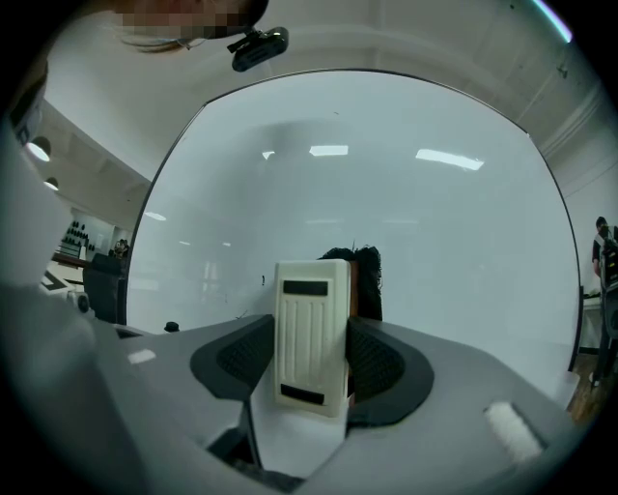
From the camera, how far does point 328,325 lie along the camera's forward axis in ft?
0.27

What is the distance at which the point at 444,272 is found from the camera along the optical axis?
10.6cm

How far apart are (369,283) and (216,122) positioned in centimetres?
41.3

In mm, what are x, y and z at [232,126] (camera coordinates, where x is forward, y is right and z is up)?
(212, -147, 225)

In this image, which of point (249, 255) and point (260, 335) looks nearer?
point (260, 335)

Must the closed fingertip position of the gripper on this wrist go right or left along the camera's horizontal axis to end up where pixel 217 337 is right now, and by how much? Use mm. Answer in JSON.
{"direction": "left", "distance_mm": 34}

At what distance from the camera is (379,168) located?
0.461 feet

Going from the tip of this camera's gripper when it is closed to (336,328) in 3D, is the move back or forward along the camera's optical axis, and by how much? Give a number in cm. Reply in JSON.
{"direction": "back", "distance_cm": 2.6}

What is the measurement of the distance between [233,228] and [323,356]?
14.9 centimetres

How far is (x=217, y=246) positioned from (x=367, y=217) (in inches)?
6.43

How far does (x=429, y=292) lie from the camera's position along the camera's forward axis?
0.10 meters

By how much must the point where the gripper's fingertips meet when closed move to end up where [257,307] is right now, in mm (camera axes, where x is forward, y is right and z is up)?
(22, -43, -7)

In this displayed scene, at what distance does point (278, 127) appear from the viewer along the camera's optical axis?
0.604 ft

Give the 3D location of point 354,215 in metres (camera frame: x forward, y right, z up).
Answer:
(0.133, 0.043, 0.028)

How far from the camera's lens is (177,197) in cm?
19.0

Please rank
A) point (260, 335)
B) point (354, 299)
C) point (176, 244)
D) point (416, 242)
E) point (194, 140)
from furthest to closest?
point (194, 140)
point (176, 244)
point (416, 242)
point (354, 299)
point (260, 335)

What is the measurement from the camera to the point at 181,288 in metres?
0.15

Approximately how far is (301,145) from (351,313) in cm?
19.3

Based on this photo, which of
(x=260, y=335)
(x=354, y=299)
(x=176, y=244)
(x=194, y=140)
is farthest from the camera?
(x=194, y=140)

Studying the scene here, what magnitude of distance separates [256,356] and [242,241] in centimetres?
11.1

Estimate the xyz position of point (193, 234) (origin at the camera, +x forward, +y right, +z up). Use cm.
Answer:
(16.3, -15.3, 1.4)

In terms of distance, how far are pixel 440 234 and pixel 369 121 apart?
17.6 centimetres

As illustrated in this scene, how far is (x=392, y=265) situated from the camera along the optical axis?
0.385 ft

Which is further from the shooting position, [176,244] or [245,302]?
[176,244]

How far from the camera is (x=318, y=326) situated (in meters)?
0.08

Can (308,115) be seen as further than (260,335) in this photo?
Yes

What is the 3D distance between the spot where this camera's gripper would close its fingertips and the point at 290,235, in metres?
0.07
